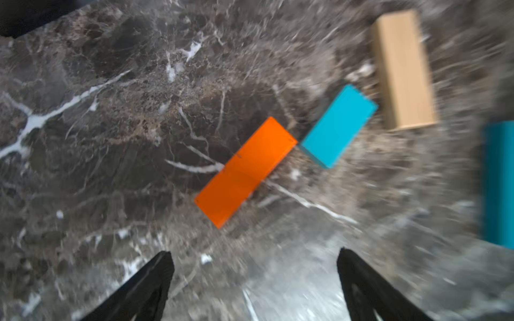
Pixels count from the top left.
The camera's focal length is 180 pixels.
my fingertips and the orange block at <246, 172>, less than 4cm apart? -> no
